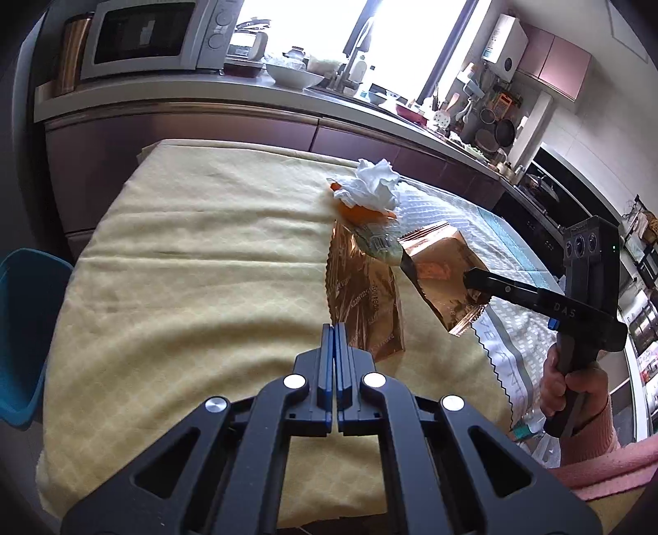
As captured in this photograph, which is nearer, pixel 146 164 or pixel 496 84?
pixel 146 164

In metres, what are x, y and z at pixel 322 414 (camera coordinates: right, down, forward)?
(-0.003, 0.045, 0.068)

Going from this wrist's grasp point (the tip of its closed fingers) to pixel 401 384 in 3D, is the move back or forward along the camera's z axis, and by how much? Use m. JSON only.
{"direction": "back", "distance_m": 0.054}

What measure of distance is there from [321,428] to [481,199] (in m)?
1.75

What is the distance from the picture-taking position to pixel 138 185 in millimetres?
211

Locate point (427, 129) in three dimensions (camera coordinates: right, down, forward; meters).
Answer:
(0.480, -0.682, 1.064)

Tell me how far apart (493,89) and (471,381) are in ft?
7.51

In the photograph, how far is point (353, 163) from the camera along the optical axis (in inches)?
17.22

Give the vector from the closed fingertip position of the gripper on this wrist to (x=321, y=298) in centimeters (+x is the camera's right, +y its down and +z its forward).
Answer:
(-0.8, -0.8, 7.4)

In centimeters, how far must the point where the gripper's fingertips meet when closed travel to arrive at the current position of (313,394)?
5.5

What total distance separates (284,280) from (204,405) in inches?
5.72

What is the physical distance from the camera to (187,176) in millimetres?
254

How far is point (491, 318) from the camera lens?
0.28 metres

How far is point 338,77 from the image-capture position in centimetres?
94.2

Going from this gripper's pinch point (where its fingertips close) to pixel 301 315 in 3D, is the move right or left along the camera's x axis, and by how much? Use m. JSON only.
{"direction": "left", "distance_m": 0.022}

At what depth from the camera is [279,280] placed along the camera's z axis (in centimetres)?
20.1

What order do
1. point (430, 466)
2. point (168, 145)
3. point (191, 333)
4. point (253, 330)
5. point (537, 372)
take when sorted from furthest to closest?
point (168, 145) → point (537, 372) → point (253, 330) → point (191, 333) → point (430, 466)

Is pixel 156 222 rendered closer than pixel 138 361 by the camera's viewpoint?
No

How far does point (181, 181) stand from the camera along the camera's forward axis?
0.799ft

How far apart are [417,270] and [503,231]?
0.56 m

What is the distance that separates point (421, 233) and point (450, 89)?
1739mm

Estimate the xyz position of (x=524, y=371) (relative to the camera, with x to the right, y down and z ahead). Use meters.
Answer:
(0.239, 0.130, 0.227)

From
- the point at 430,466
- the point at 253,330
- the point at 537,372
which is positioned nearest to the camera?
the point at 430,466

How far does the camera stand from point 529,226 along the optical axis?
125.1cm

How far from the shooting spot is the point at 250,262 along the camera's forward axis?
20.3 cm

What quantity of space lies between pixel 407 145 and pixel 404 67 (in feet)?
3.10

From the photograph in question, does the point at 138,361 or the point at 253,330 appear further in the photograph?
the point at 253,330
